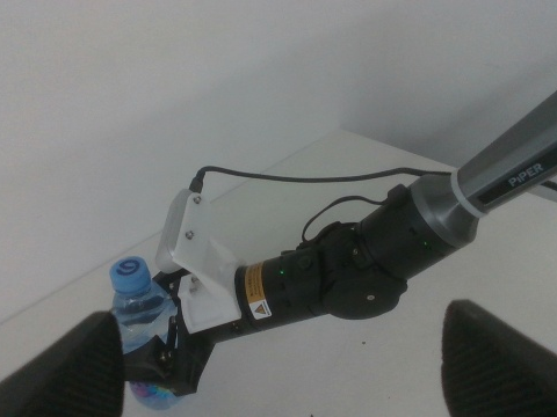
**Question:** Is the bottle at <136, 311> located at the right of the gripper, in this picture? Yes or no?
**Answer:** no

**Question:** Guess how far the bottle at <136, 311> is from the lens. Reply in plain English.
**Answer:** I'd estimate 43.7 cm.

